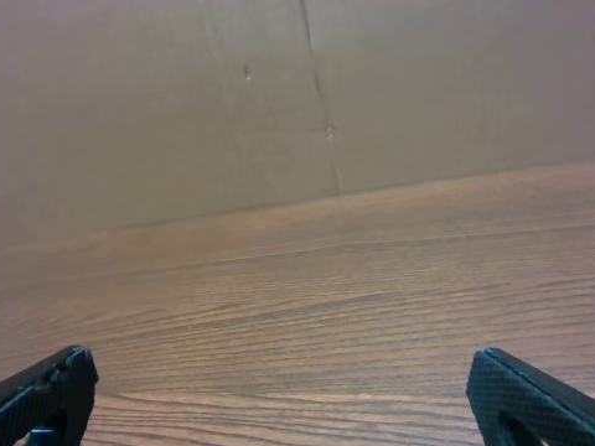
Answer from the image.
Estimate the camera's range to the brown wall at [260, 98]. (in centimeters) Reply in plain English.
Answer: Seen from the camera, the brown wall at [260, 98] lies at a depth of 60 cm.
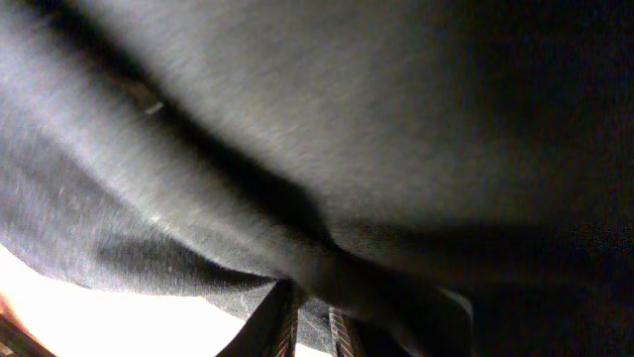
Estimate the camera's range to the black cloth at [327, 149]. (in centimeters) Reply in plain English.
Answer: Seen from the camera, the black cloth at [327, 149] lies at a depth of 7 cm.
